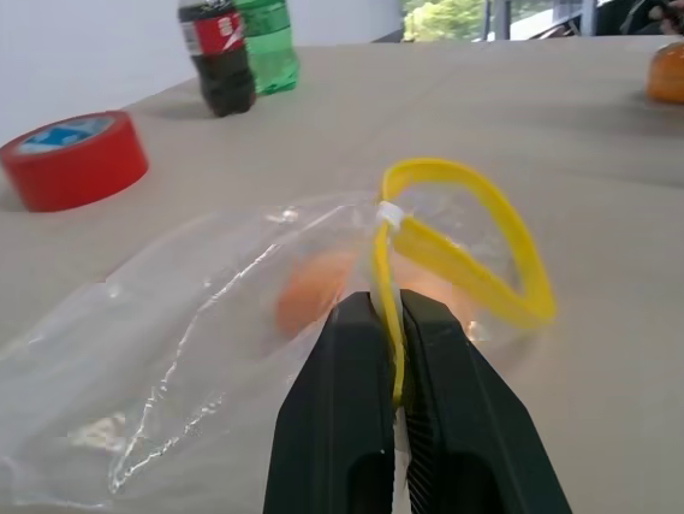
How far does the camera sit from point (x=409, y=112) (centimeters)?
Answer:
About 43.4 centimeters
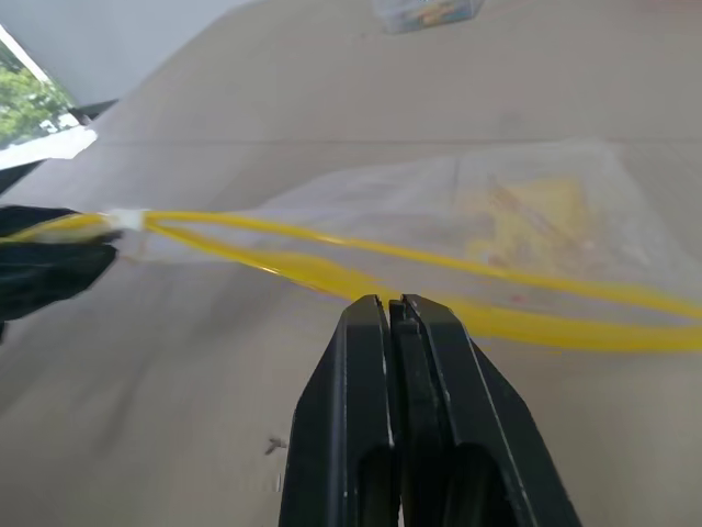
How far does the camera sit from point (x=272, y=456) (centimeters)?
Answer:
About 17.2 centimeters
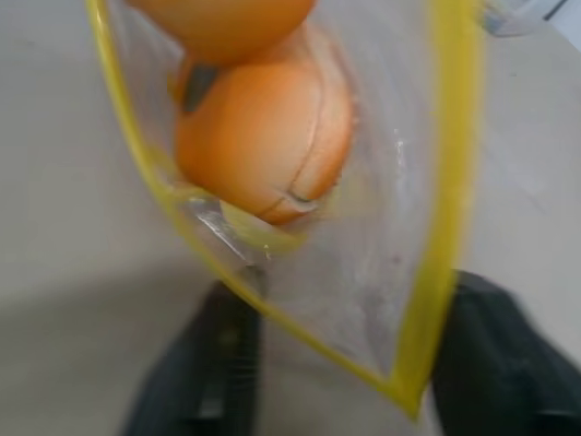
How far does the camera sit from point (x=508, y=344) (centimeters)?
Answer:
About 6.6 centimeters
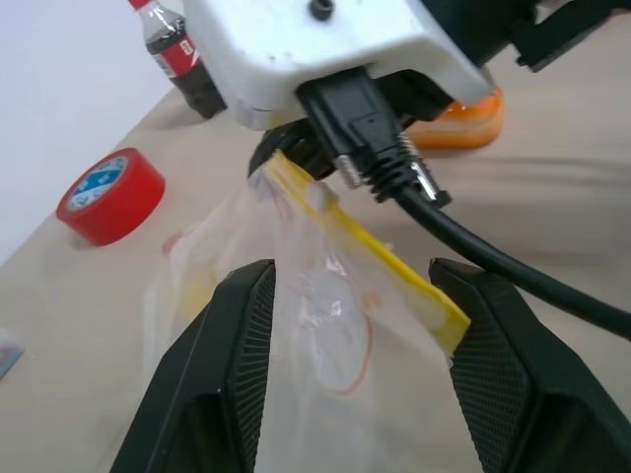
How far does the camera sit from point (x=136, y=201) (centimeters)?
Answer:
About 41.6 centimeters
